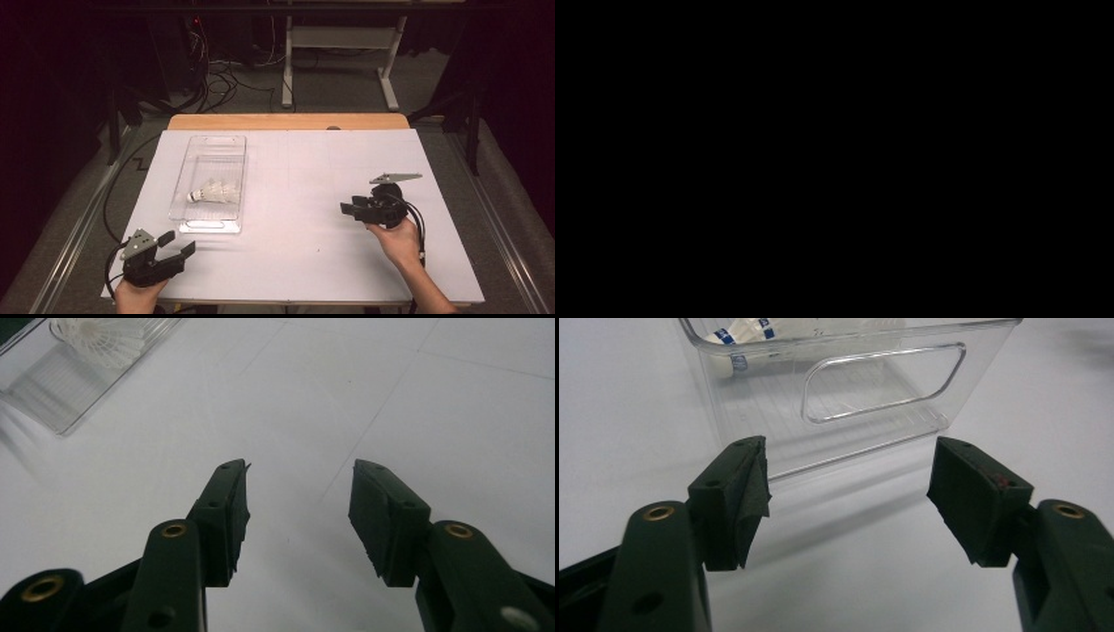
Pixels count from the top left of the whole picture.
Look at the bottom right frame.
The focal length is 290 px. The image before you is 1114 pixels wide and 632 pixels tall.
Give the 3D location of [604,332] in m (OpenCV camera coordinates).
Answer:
(-0.170, -0.104, 0.207)

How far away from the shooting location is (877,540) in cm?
14.6

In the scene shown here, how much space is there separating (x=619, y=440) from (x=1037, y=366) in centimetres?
36.3

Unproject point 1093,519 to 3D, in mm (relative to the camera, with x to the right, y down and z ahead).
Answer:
(64, 11, 70)

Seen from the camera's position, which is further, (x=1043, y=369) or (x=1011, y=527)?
(x=1043, y=369)

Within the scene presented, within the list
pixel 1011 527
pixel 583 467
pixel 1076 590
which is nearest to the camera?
pixel 1076 590

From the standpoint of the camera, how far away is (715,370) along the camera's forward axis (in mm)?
93

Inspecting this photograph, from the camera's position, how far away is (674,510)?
0.072m

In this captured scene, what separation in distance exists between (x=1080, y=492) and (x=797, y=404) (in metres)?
0.198

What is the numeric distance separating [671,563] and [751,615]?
0.072 m

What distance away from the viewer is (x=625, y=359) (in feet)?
0.635

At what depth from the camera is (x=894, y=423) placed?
0.652 ft

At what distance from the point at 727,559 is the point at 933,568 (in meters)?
0.104

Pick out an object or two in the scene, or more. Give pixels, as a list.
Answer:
- clear bin (866, 390)

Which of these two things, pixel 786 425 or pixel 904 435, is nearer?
pixel 786 425

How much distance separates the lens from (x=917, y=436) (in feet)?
0.639

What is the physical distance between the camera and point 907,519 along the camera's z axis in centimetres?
15.7

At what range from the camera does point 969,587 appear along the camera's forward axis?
13.9 centimetres
